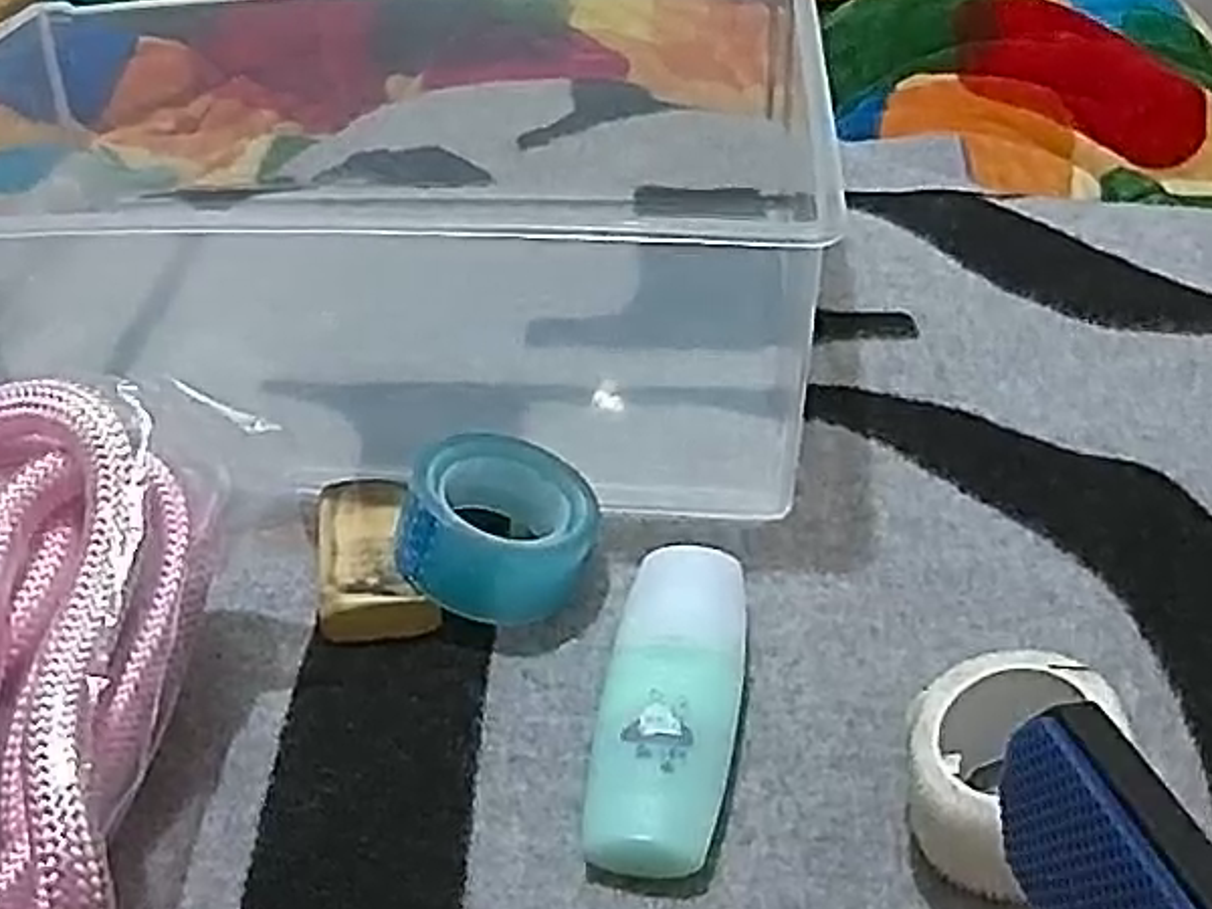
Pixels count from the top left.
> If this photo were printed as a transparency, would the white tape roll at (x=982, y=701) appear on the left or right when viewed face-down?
left
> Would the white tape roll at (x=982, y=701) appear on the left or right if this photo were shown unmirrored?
right
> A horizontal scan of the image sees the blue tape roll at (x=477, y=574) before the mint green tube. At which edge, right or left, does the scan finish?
right
